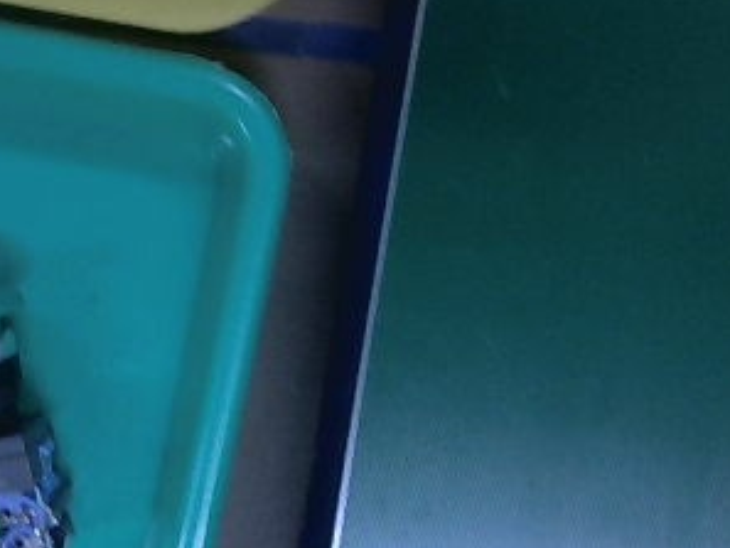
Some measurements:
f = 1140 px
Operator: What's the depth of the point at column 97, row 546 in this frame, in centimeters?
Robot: 32.8 cm.
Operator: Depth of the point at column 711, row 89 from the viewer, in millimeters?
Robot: 254 mm.
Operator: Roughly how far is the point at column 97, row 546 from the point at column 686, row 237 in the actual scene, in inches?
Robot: 7.3 in.
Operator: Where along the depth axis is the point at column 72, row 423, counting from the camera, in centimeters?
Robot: 32.4 cm.
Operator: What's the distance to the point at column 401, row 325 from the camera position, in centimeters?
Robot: 25.8 cm.
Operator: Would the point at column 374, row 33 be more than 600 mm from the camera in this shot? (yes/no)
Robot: No.
